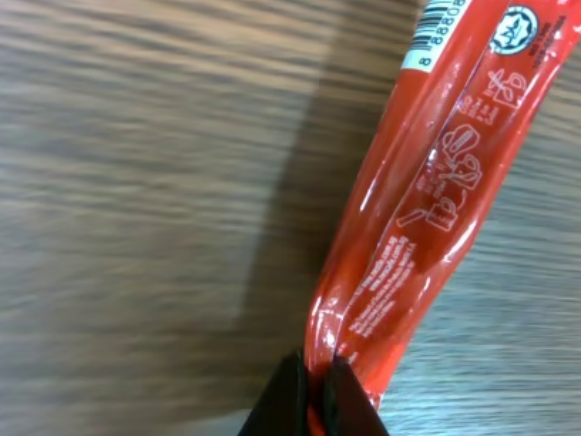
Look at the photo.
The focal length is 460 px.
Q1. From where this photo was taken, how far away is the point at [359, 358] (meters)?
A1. About 0.09 m.

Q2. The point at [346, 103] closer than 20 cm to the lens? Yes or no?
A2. Yes.

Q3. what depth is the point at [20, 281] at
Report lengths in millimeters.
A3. About 81 mm.

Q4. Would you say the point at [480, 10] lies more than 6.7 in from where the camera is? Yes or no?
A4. No.

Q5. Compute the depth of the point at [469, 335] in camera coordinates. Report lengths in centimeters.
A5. About 12 cm.

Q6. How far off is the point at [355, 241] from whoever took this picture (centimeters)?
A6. About 9 cm.

